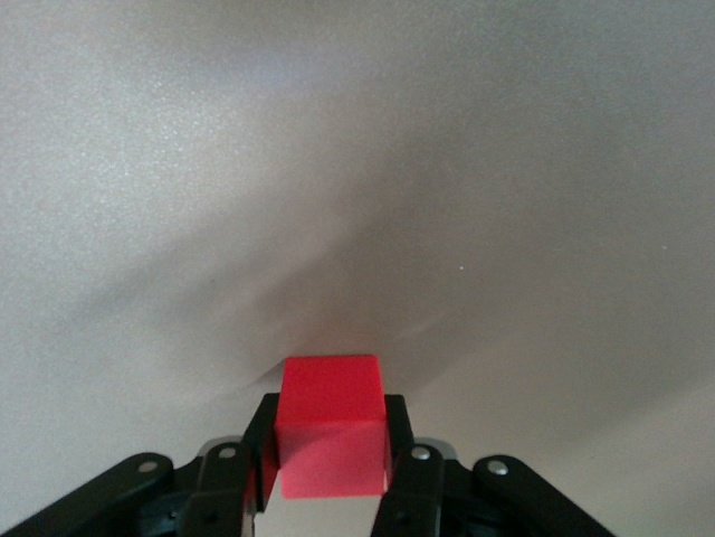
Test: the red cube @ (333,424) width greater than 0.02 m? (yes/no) Yes
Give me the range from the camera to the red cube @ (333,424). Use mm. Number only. 139
